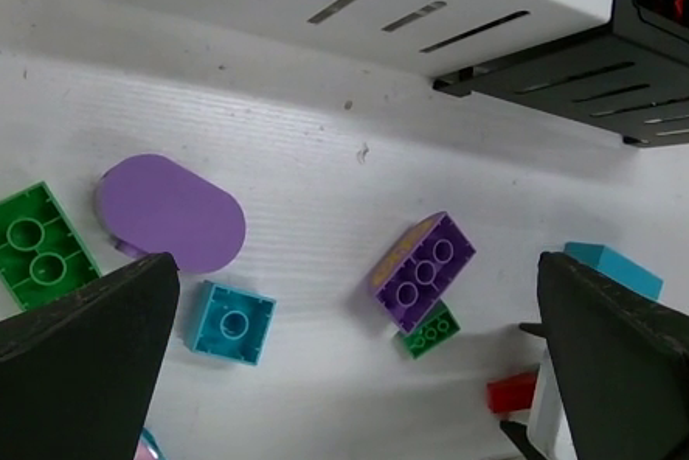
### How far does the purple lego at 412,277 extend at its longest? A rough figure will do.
6 cm

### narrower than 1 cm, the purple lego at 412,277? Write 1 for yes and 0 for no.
0

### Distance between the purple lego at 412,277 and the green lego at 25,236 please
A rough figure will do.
18 cm

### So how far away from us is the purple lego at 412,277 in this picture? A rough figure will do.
33 cm

